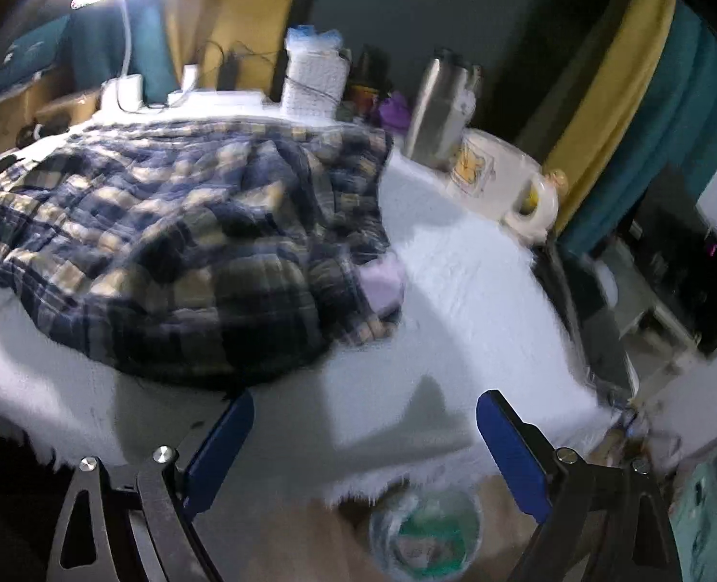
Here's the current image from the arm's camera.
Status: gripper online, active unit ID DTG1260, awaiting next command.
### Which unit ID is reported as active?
The active unit ID is DTG1260.

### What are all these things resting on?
They are resting on a white tabletop that looks covered with a fuzzy-edged white material.

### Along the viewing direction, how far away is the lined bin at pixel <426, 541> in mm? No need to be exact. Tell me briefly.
About 405 mm from the camera.

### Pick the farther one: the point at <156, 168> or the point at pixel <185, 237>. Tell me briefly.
The point at <156, 168> is further away.

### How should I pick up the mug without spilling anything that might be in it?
Grip it firmly by the handle or around its body and keep it upright as you lift.

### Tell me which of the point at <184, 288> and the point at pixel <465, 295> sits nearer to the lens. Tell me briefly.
The point at <184, 288> is in front.

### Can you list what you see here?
I can see a plaid garment or cloth, a mug, a metallic bottle, a white woven-looking container, cables, curtains and a small bin on the floor.

